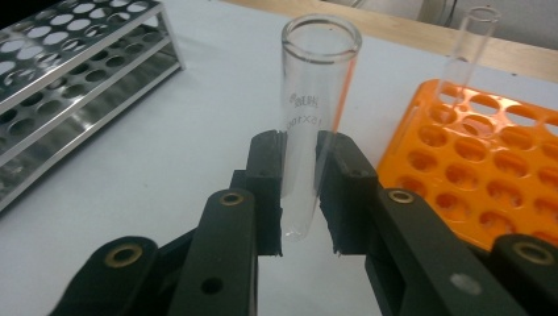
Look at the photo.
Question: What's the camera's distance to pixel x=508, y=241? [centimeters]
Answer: 6.2 cm, roughly.

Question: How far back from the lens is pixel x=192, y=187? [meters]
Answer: 0.226 m from the camera.

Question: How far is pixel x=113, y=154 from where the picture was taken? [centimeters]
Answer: It's roughly 25.2 cm from the lens.

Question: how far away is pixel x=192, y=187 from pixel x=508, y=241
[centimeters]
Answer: About 20.2 cm.

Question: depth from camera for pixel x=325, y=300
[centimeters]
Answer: The camera is 17.1 cm from pixel x=325, y=300.

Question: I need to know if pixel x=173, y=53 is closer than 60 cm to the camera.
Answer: Yes.

